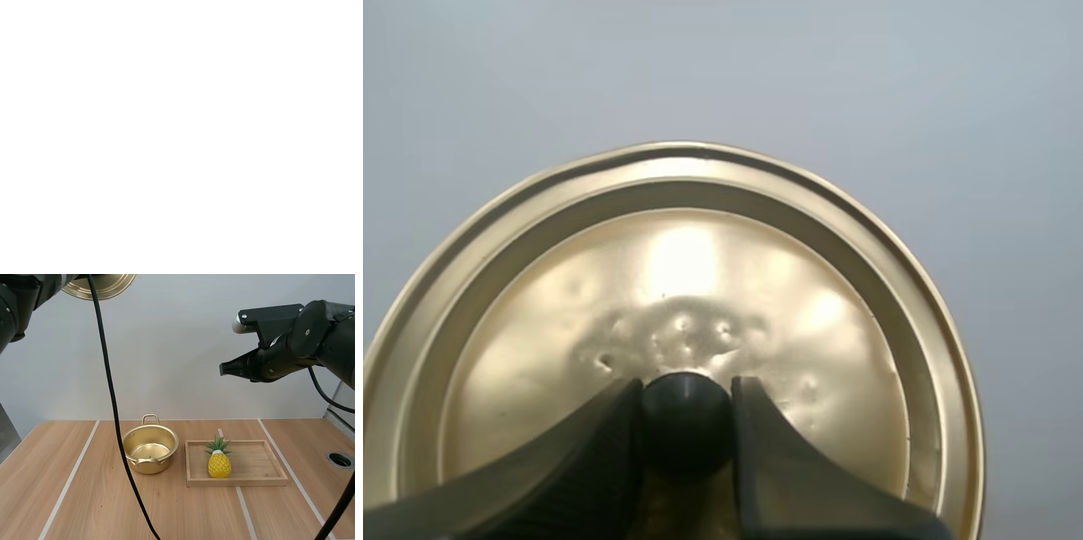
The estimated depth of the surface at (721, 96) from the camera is 12.6 inches.
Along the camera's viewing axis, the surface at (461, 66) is 12.3 inches out.
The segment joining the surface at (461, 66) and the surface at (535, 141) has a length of 2.6 inches.
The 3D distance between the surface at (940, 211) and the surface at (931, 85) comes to 3.4 inches.
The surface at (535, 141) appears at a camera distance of 12.5 inches.
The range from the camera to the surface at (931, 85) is 12.8 inches.
